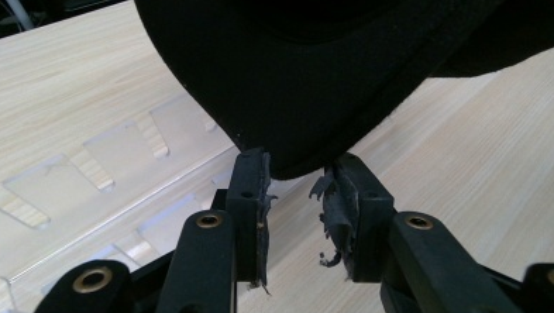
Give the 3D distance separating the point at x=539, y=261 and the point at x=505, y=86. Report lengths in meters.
Approximately 0.187 m.

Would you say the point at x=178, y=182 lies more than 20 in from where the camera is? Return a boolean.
false

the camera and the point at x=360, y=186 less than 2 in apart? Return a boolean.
false

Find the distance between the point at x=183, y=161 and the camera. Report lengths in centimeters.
22.4 cm, roughly.

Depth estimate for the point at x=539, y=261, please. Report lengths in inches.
I'd say 7.7 in.

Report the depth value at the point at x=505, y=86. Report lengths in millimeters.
The point at x=505, y=86 sits about 308 mm away.

